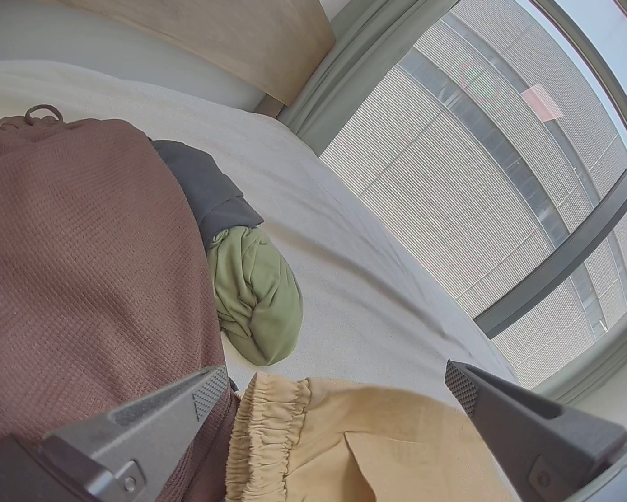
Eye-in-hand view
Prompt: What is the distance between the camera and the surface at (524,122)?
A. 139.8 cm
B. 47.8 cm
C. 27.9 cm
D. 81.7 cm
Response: D.

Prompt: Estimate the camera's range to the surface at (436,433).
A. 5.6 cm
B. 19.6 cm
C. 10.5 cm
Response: B.

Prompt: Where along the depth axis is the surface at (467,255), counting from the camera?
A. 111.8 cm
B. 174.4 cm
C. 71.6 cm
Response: A.

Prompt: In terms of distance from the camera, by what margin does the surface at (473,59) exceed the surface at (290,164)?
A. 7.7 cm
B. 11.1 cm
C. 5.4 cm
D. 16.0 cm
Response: D.

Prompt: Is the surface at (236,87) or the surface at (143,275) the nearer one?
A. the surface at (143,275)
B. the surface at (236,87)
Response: A.

